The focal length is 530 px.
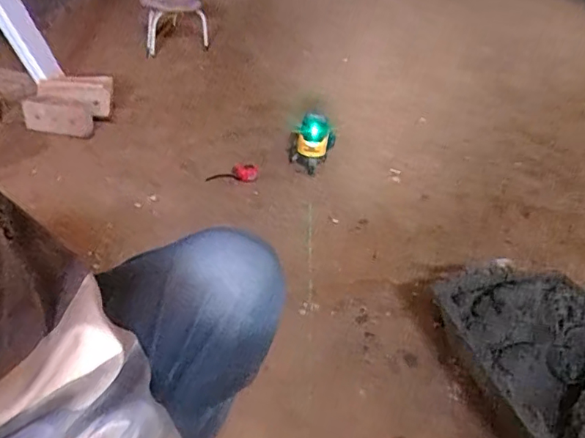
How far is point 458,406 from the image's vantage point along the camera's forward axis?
979mm

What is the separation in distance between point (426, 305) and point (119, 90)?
1.407 metres

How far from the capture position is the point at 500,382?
865 millimetres

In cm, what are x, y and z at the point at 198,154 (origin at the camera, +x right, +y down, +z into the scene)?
(-29.3, -19.9, 163.7)

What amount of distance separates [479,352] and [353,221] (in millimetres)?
570

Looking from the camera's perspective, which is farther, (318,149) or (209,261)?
(318,149)

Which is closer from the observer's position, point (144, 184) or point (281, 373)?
point (281, 373)

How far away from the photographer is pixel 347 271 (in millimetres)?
1278

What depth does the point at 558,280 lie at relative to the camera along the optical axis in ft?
3.466

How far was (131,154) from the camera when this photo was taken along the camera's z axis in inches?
65.05

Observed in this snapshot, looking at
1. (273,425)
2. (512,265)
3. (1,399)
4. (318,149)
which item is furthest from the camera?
(318,149)

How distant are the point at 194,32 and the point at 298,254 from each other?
5.563 ft

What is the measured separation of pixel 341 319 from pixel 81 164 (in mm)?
1008

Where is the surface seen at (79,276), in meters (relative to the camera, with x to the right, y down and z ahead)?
(-0.130, 0.035, 0.322)

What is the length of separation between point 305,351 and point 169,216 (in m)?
0.583

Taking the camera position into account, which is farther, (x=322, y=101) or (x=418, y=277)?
(x=322, y=101)

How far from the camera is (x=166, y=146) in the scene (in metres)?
1.691

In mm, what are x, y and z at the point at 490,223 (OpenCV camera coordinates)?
(526, 11, 1403)

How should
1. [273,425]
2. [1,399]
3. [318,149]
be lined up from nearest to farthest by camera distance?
1. [1,399]
2. [273,425]
3. [318,149]

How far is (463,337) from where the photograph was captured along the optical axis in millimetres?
954

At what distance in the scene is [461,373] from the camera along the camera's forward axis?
1.055 m

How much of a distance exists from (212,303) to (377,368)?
2.106 feet

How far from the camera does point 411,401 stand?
98.4cm
